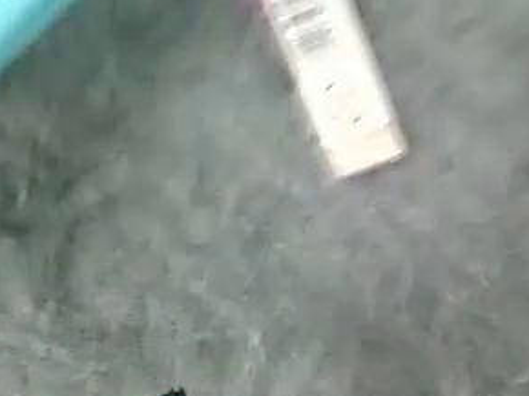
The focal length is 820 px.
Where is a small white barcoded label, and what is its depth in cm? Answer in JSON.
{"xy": [321, 35], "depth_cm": 18.6}
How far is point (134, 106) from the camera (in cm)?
19.4
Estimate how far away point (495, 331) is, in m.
0.206
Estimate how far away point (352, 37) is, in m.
0.186
